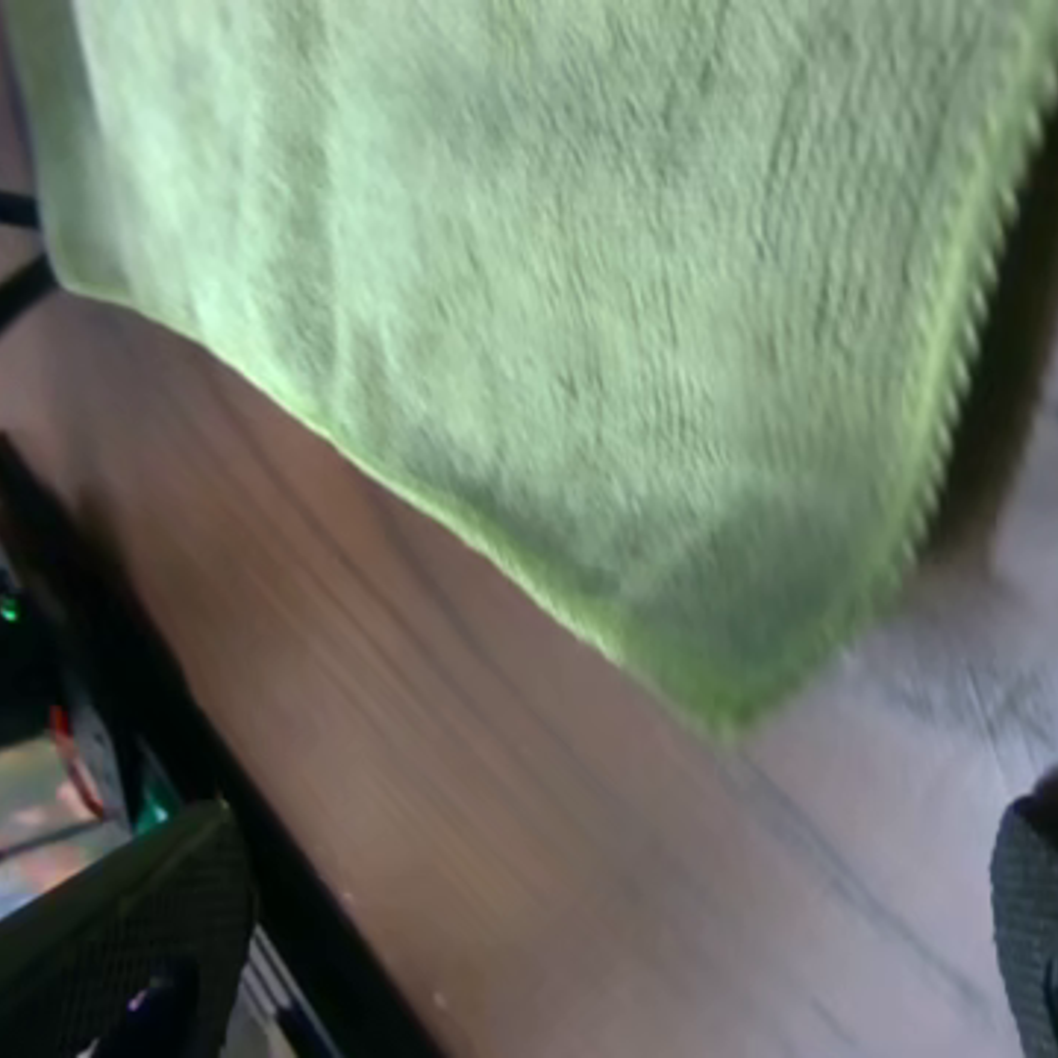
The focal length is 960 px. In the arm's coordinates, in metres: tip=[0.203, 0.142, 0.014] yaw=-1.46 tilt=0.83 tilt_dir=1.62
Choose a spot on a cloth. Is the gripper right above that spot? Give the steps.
Cloth: pixel (577, 239)
Going straight down, the gripper lands at: (815, 744)
Offset right in the image ≈ -0.040 m
Offset up in the image ≈ 0.056 m
Image right, in the arm's axes = (cos(yaw), sin(yaw)) = (cos(-1.46), sin(-1.46)) = (0.111, -0.994)
Image up, in the arm's axes = (-sin(yaw), cos(yaw)) = (0.994, 0.111)
Move = offset right × image right + offset up × image up = -0.040 × (0.111, -0.994) + 0.056 × (0.994, 0.111) = (0.051, 0.046) m
Target = tip + move = (0.203, 0.142) + (0.051, 0.046) = (0.254, 0.188) m
Length of the move = √(0.051² + 0.046²) = 0.069 m
Lined up (within 0.02 m)? 0.069 ≥ 0.02, so no
